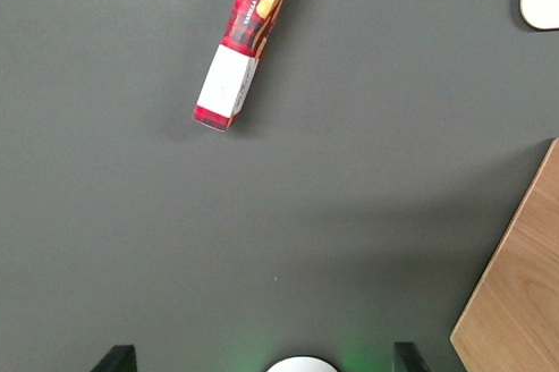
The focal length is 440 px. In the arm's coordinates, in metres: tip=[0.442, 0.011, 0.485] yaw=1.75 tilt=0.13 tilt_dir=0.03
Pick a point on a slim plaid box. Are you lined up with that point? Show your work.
Slim plaid box: pixel (246, 48)
Spot straight below the gripper: (290, 144)
Offset right in the image ≈ -0.044 m
Offset up in the image ≈ 0.125 m
Image right, in the arm's axes = (cos(yaw), sin(yaw)) = (cos(1.75), sin(1.75)) = (-0.178, 0.984)
Image up, in the arm's axes = (-sin(yaw), cos(yaw)) = (-0.984, -0.178)
Move = offset right * image right + offset up * image up = -0.044 * (-0.178, 0.984) + 0.125 * (-0.984, -0.178) = (-0.115, -0.066) m
Goal = tip + move = (0.442, 0.011) + (-0.115, -0.066) = (0.327, -0.055) m
Length of the move = sqrt((-0.115)^2 + (-0.066)^2) = 0.133 m
Lined up (within 0.02 m)? 0.133 >= 0.02, so no
